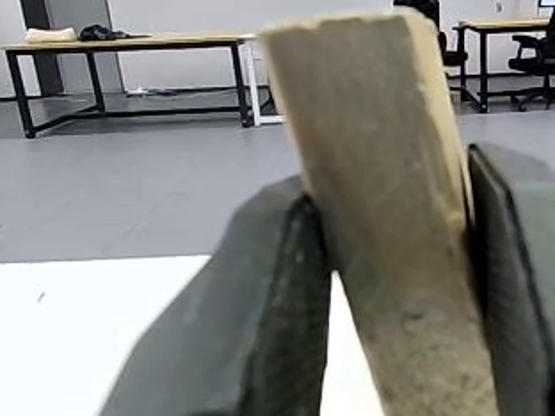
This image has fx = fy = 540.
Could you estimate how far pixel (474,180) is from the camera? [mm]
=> 84
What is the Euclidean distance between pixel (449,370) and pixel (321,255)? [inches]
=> 1.1
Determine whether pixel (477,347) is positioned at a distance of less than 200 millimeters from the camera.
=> Yes.
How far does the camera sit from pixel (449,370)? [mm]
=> 86
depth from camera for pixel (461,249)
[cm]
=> 7.9
